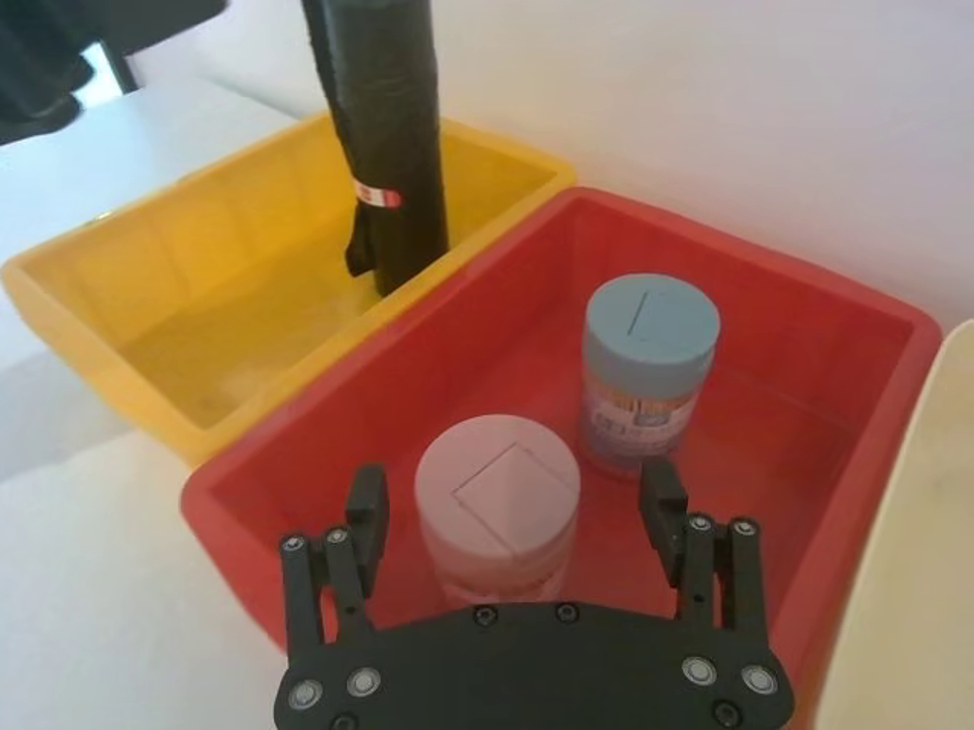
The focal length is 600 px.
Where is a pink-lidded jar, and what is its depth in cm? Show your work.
Position in the image: (498, 504)
Edge pixels: (417, 507), (579, 507)
Size in pixels = 579 - 417 = 162 px
Physical size ~ 4.6 cm
Distance = focal length * physical size / size in pixels = 600 * 4.6 / 162 = 17.0 cm
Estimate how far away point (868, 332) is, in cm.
24.7
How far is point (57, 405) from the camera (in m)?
0.313
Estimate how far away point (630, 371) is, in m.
0.212
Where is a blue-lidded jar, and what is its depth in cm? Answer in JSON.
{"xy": [653, 367], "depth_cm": 20.8}
